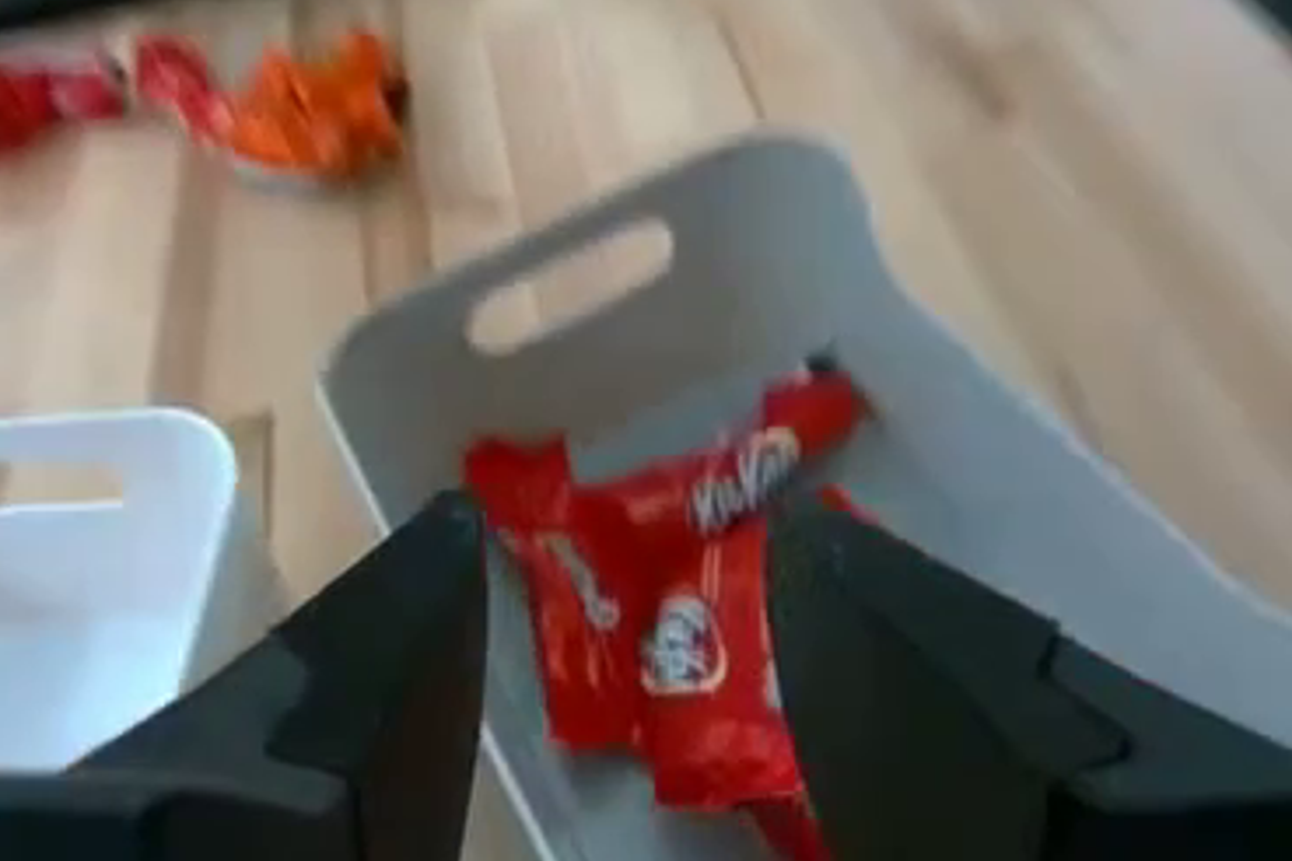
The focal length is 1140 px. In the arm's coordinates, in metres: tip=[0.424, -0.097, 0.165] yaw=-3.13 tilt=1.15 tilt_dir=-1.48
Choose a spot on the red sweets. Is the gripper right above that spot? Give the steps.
Red sweets: at (642, 617)
Where the gripper would land: below the image
Error right in the image ≈ -0.006 m
Error up in the image ≈ 0.079 m
Image right, in the arm's axes = (cos(yaw), sin(yaw)) = (cos(-3.13), sin(-3.13)) = (-1.000, -0.012)
Image up, in the arm's axes = (-sin(yaw), cos(yaw)) = (0.012, -1.000)
Move = error right × image right + error up × image up = -0.006 × (-1.000, -0.012) + 0.079 × (0.012, -1.000) = (0.007, -0.079) m
Goal = tip + move = (0.424, -0.097) + (0.007, -0.079) = (0.431, -0.176) m
Length of the move = √(0.007² + (-0.079)²) = 0.079 m
Lined up (within 0.02 m)? 0.079 ≥ 0.02, so no
